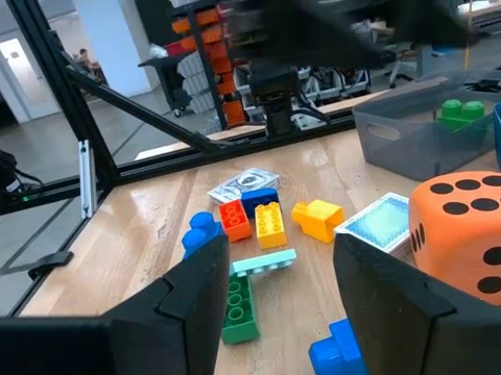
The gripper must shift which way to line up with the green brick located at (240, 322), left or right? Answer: left
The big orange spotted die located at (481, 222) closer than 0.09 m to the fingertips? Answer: no
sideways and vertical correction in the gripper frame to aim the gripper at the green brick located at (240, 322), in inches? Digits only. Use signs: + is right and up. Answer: [-0.7, -5.7]
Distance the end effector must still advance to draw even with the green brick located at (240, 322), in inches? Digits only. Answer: 5.0
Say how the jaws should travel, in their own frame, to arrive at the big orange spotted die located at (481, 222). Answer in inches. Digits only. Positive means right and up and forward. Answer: [5.8, -1.8, 4.3]
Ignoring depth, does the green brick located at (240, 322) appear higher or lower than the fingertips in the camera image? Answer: lower
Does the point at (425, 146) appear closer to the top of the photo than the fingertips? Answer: yes
